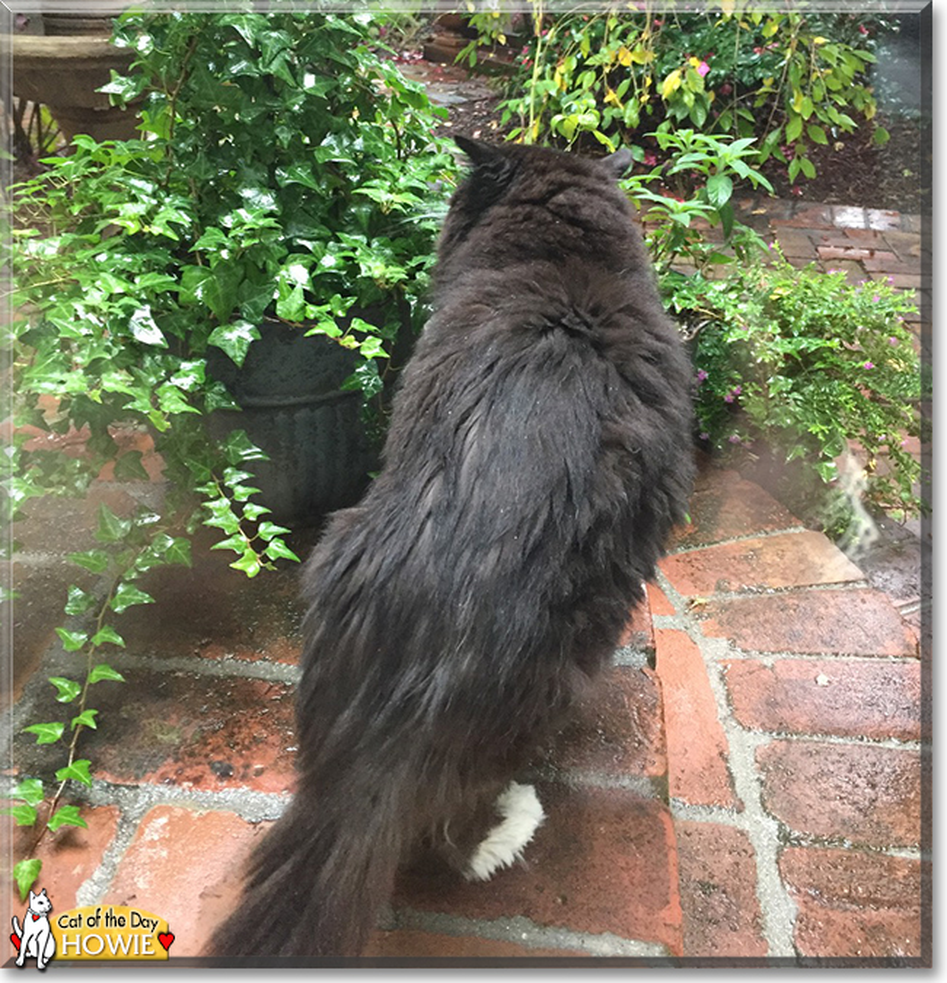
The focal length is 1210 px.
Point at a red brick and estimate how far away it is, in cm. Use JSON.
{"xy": [577, 871], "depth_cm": 85.8}
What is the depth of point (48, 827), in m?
0.845
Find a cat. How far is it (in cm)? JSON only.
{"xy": [477, 551], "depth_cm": 75.1}
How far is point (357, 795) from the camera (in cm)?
76.2
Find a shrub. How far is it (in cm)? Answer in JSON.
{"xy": [806, 370], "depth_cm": 129.9}
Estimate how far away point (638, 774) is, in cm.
92.2
